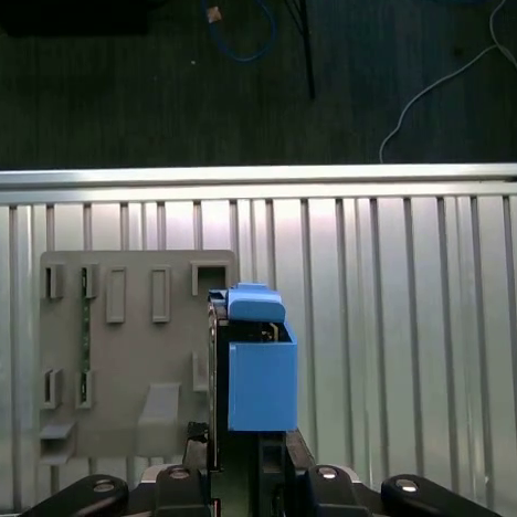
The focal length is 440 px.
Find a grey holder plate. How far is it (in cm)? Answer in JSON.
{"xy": [130, 352], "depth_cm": 45.6}
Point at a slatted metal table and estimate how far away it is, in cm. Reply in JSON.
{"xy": [417, 319], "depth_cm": 48.8}
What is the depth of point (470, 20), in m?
1.37
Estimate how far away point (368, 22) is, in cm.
134.6
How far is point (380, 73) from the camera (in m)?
1.34
